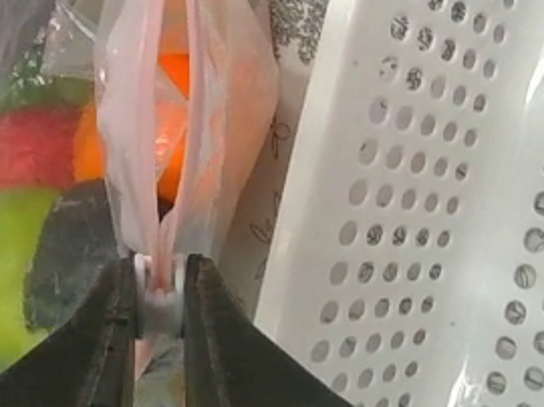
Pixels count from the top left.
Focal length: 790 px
Measured from the camera, point 472,61 is 9.8 inches away.
In this image, point 367,339 is behind point 341,35 by roughly 1.6 inches.
From the viewpoint of this photo, point 452,180 is 10.1 inches away.
Looking through the camera, point 23,299 is about 10.1 inches away.
Seen from the camera, point 111,317 lies at a depth of 4.3 inches.
The direct distance between point 472,61 and point 452,180 works out to 1.5 inches.
Seen from the camera, point 395,258 lies at a depth of 9.7 inches.
